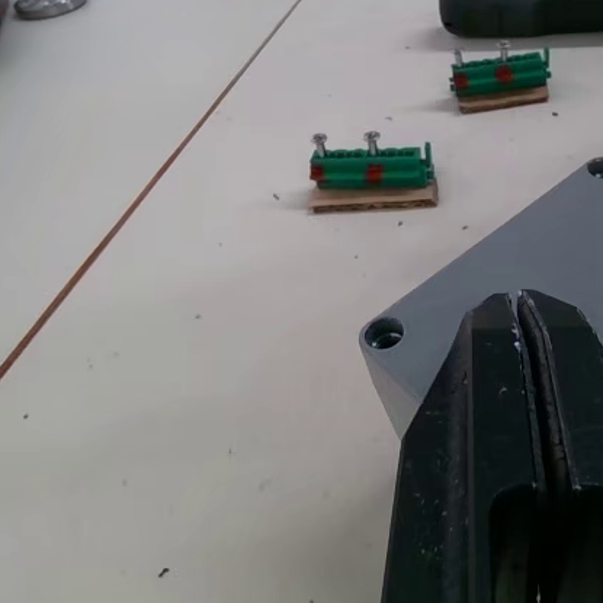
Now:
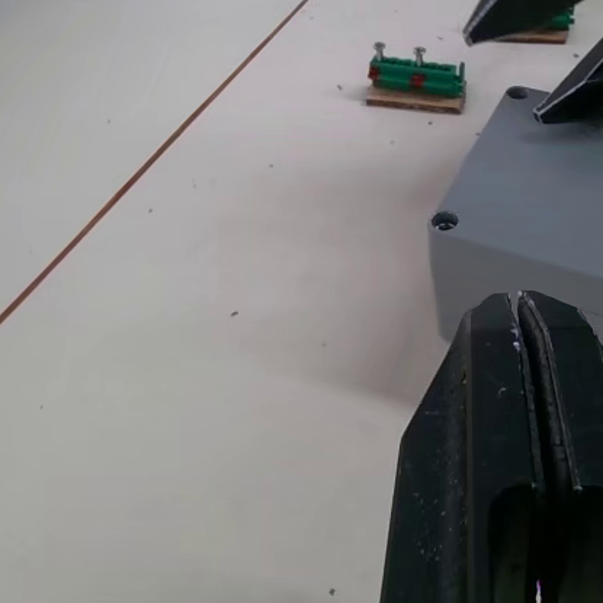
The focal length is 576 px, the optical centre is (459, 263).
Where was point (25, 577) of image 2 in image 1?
out of view
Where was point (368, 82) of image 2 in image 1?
[311, 184]
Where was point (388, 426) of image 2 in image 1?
out of view
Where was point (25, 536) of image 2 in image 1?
out of view
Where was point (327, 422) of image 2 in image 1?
out of view
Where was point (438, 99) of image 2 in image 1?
[403, 192]
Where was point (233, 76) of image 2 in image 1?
[136, 202]
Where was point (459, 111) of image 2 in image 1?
[434, 202]
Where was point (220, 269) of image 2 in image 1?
[131, 495]
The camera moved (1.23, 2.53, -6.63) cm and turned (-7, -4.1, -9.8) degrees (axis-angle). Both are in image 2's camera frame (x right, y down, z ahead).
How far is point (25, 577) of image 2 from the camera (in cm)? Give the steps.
Same point in image 1: out of view, so can't triangulate
Depth ≈ 16.1 cm
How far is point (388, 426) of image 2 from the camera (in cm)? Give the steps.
Same point in image 1: out of view, so can't triangulate
Depth ≈ 18.6 cm
